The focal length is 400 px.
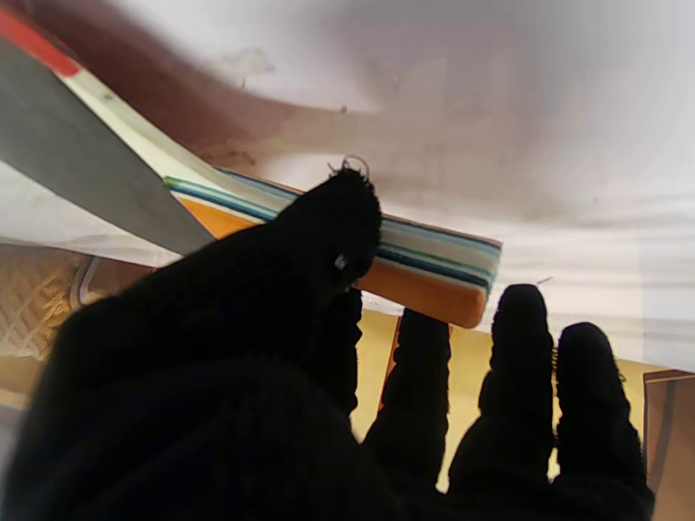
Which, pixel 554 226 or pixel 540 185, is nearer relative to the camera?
pixel 540 185

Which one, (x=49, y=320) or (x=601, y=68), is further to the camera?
(x=49, y=320)

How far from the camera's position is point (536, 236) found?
18.5cm

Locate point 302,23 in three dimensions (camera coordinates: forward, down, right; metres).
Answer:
(0.103, -0.061, -0.011)

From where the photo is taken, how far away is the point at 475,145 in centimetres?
13.2

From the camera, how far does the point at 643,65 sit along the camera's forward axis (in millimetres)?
89

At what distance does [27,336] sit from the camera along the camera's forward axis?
569 millimetres

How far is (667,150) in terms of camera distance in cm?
11.1

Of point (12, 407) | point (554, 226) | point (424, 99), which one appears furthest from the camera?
point (12, 407)

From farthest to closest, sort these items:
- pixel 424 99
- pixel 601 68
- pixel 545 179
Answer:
1. pixel 545 179
2. pixel 424 99
3. pixel 601 68

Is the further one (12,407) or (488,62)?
(12,407)

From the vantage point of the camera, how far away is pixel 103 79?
5.81 inches

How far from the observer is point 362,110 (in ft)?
0.425

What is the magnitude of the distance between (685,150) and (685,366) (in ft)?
1.316

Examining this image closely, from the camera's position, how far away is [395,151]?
14.6 centimetres

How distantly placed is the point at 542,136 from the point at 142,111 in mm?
149

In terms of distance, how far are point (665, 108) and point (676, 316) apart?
21.6 centimetres

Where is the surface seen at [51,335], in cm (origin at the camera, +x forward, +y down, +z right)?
(56.5, 10.3, -40.4)

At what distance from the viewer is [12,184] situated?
302 millimetres

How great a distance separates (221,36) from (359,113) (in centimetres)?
4.5

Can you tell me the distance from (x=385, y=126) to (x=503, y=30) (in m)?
0.050

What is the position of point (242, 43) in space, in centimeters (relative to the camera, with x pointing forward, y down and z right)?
(11.5, -6.2, -3.0)

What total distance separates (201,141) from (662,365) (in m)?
0.491
